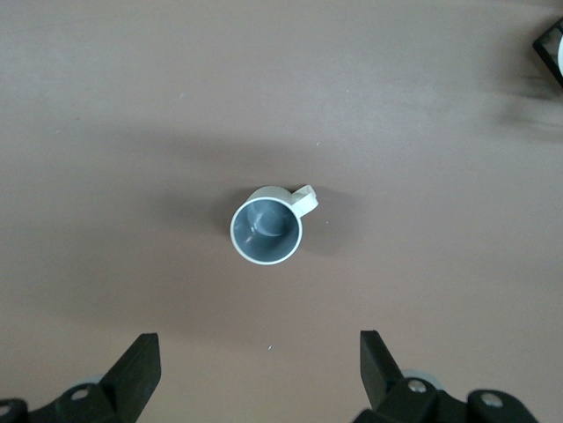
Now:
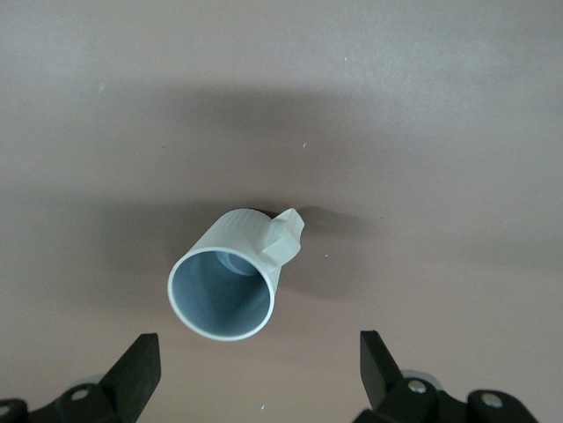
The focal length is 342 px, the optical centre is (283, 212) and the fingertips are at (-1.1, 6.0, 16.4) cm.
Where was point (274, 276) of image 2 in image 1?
[300, 221]
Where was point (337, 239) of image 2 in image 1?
[335, 210]
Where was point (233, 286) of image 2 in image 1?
[263, 239]
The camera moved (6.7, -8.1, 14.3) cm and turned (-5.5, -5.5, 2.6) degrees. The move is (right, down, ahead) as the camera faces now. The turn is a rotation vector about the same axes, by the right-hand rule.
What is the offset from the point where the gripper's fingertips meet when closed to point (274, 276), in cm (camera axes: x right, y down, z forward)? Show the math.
Same point in image 1: (300, 221)
Lens distortion: small
Corrected for the turn = (300, 221) rotated by (5.5, 5.5, -2.6) degrees = (333, 187)
Shift in y = 187 - 276 = -89 px
Pixels from centre = 187 - 212 = -25 px
Depth = (focal length * move down - pixels from centre * move ahead) / shift = (342 * (-8.1) - (-25) * 14.3) / (-89) = (-2770.2 - (-357.5)) / (-89) = -2412.7 / (-89) = 27.1 cm
Right of the camera = (x - centre x) * depth / focal length = (274 - 283) * 27.1 / 342 = -0.7 cm
Down from the camera = (y - centre y) * depth / focal length = (276 - 212) * 27.1 / 342 = 5.1 cm
Offset = (right, down, depth) - fingertips = (-0.7, 5.1, 27.1) - (-1.1, 6.0, 16.4) = (0.4, -0.9, 10.7) cm
If I closed now, would that point be between the fingertips? no
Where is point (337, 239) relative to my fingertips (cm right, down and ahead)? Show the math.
Same point in image 1: (335, 210)
Lens distortion: small
Corrected for the turn = (335, 210) rotated by (5.5, 5.5, -2.6) degrees = (369, 173)
Shift in y = 173 - 239 = -66 px
Pixels from centre = 173 - 212 = -39 px
Depth = (focal length * move down - pixels from centre * move ahead) / shift = (342 * (-8.1) - (-39) * 14.3) / (-66) = (-2770.2 - (-557.7)) / (-66) = -2212.5 / (-66) = 33.5 cm
Right of the camera = (x - centre x) * depth / focal length = (337 - 283) * 33.5 / 342 = 5.3 cm
Down from the camera = (y - centre y) * depth / focal length = (239 - 212) * 33.5 / 342 = 2.6 cm
Offset = (right, down, depth) - fingertips = (5.3, 2.6, 33.5) - (-1.1, 6.0, 16.4) = (6.4, -3.4, 17.1) cm
If I closed now, would that point be between the fingertips? no
